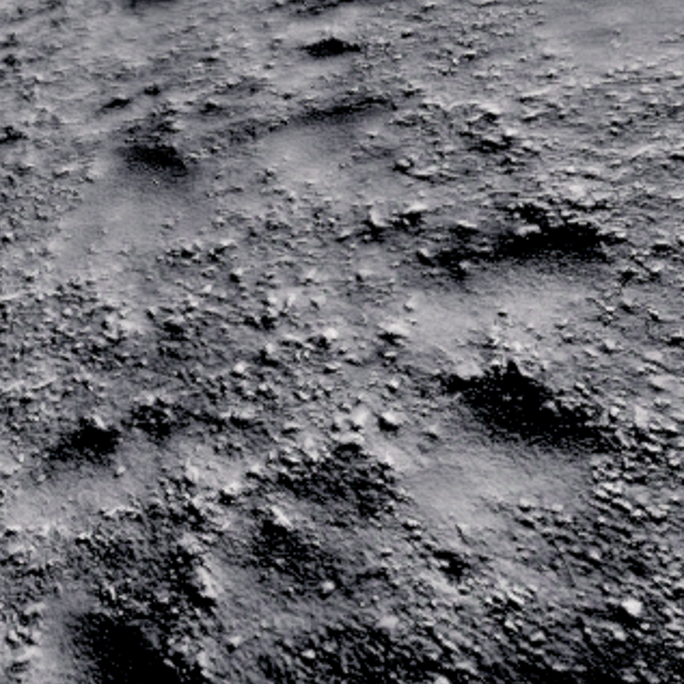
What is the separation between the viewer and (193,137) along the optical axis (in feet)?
18.8

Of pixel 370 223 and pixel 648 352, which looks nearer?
pixel 648 352

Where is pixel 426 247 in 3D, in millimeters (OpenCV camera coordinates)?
(486, -583, 4105)

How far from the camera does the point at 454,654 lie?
281 cm

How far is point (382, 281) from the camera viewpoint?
13.2 ft

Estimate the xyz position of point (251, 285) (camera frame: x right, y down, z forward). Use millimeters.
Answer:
(-580, -373, 4329)

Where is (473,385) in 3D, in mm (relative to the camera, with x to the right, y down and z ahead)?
(611, 173, 3460)

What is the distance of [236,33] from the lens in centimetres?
687

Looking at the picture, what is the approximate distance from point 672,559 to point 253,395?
1.99 meters

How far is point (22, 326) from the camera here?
473cm

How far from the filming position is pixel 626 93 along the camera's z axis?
4.44 m

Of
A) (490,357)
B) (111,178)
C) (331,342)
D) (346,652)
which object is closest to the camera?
(346,652)

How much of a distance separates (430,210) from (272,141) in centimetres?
169

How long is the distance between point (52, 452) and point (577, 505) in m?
2.72

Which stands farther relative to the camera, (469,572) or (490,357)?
(490,357)

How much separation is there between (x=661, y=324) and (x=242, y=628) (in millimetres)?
2278

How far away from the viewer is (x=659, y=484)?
2.97 m

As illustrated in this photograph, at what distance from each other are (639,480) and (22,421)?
3295mm

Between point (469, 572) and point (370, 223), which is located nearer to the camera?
point (469, 572)

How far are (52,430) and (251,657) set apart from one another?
1823 mm

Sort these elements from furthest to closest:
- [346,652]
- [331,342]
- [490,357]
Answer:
[331,342] → [490,357] → [346,652]

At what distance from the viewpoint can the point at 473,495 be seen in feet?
10.3

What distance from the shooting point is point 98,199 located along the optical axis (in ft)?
18.1
